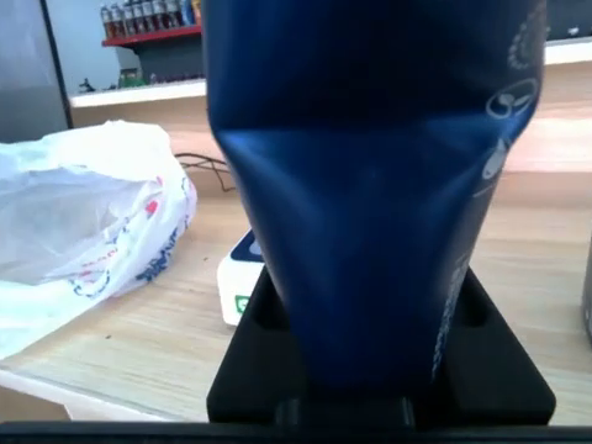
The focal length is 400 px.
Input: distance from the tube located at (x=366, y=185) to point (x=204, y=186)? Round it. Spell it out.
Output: Seventy-one centimetres.
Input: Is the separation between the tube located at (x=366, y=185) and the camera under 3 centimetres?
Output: No.
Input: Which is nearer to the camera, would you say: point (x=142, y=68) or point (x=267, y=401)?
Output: Point (x=267, y=401).
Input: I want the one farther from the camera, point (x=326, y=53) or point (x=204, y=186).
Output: Point (x=204, y=186).
